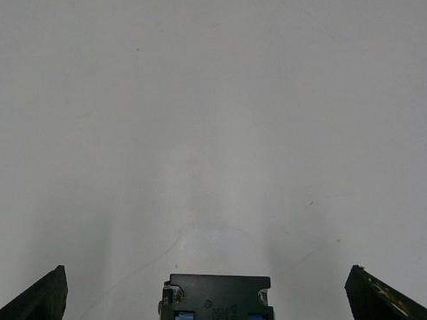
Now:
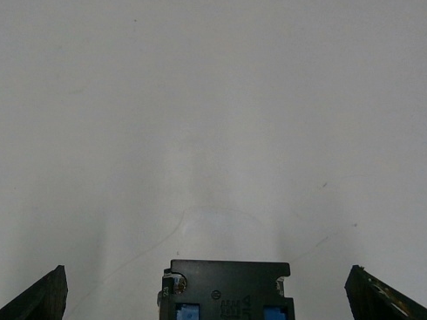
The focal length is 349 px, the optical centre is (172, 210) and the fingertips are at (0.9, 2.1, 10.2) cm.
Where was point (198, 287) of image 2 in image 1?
[193, 297]
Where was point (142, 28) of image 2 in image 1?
[144, 56]
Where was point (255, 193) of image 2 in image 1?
[248, 210]
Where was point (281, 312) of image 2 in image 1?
[262, 319]
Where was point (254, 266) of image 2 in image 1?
[240, 279]
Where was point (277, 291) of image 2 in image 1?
[260, 301]
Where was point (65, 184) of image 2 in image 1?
[73, 202]
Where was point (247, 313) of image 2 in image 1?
[233, 319]
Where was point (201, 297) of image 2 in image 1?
[196, 306]
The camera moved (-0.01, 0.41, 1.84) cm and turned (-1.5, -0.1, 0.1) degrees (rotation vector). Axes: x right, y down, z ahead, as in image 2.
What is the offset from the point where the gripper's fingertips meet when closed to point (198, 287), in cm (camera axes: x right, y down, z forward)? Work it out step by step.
Same point in image 1: (193, 297)
Lens distortion: small
With the camera's turn undone = (193, 297) rotated by (1.5, 0.1, -0.1) degrees = (194, 287)
Disparity in x = 194 - 198 = -4 px, too small to triangulate
Estimated depth ~ 9.6 cm
Right of the camera = (x - centre x) * depth / focal length = (198 - 172) * 9.6 / 349 = 0.7 cm
Down from the camera = (y - centre y) * depth / focal length = (287 - 210) * 9.6 / 349 = 2.1 cm
Offset = (right, down, depth) - fingertips = (0.7, 2.1, 9.6) - (0.9, 2.1, 10.2) = (-0.2, 0.0, -0.6) cm
Would the fingertips close on that exact spot? yes
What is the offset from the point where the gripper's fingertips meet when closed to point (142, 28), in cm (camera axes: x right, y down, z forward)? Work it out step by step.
Same point in image 1: (144, 56)
Lens distortion: small
With the camera's turn undone = (144, 56) rotated by (1.5, 0.1, -0.1) degrees = (144, 45)
Disparity in y = 45 - 28 = 17 px
Pixels from centre = 45 - 210 = -165 px
Depth = (focal length * move down - pixels from centre * move ahead) / disparity = (349 * 0.41 - (-165) * 1.84) / 17 = (143.09 - (-303.6)) / 17 = 446.69 / 17 = 26.3 cm
Right of the camera ~ -2.3 cm
Down from the camera ~ -13.9 cm
Offset = (right, down, depth) - fingertips = (-2.3, -13.9, 26.3) - (0.9, 2.1, 10.2) = (-3.2, -16.0, 16.1) cm
Would the fingertips close on that exact spot? no
